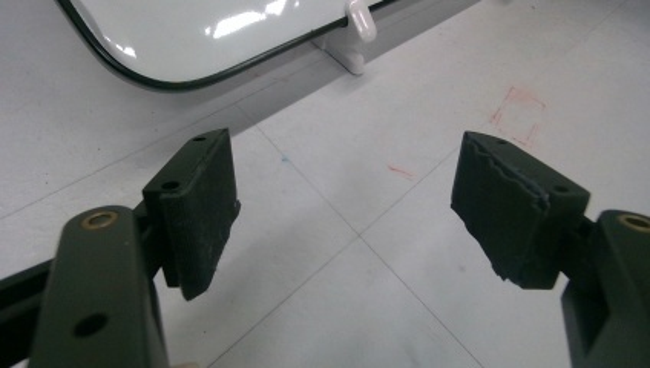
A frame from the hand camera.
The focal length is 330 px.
Straight-line distance, the surface at column 244, row 259 to the surface at column 101, row 60?
(A) 14.0 cm
(B) 8.9 cm
(C) 5.7 cm

(B) 8.9 cm

delta depth the surface at column 394, row 126 vs the surface at column 126, row 186?
(A) 2.1 cm
(B) 4.2 cm

(B) 4.2 cm

In the actual world, the surface at column 89, row 243 is how far from the surface at column 426, row 49?
(A) 129.8 cm
(B) 39.6 cm
(C) 21.9 cm
(D) 71.7 cm

(C) 21.9 cm

Give me the range from the camera to the surface at column 426, row 49.
(A) 22.2 cm
(B) 5.0 cm
(C) 8.2 cm
(D) 13.5 cm

(A) 22.2 cm

In this picture, how far from the camera is the surface at column 59, row 121?
(A) 10.1 cm
(B) 15.1 cm

(B) 15.1 cm

checking depth order, the surface at column 89, row 243 or the surface at column 244, row 259 nearer the camera?
(A) the surface at column 89, row 243
(B) the surface at column 244, row 259

(A) the surface at column 89, row 243

Need depth of the surface at column 101, row 60 from the camera.
(A) 18.8 cm
(B) 11.7 cm
(C) 30.2 cm
(D) 48.5 cm

(B) 11.7 cm

